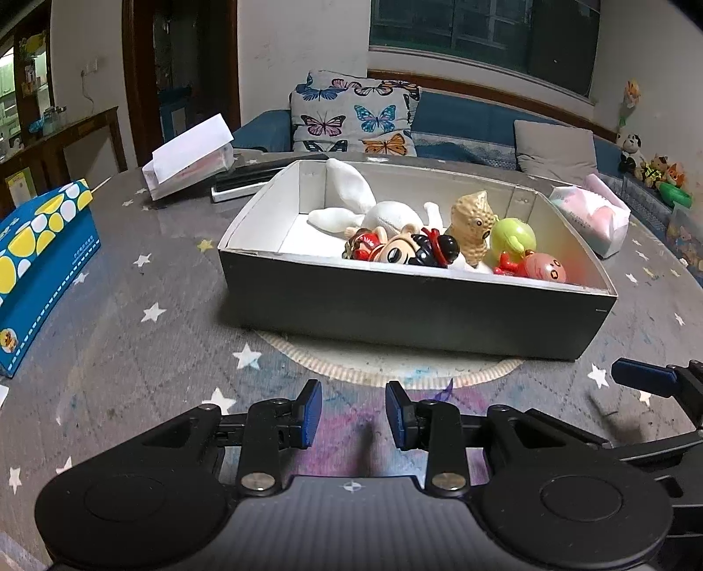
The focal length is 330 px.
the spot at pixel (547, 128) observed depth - 150 cm.
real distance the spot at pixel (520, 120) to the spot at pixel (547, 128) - 19 cm.
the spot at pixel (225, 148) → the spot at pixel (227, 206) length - 9 cm.
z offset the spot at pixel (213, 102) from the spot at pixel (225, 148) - 239 cm.
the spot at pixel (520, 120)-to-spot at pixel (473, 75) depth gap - 25 cm.
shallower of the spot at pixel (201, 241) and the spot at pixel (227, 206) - The spot at pixel (201, 241).
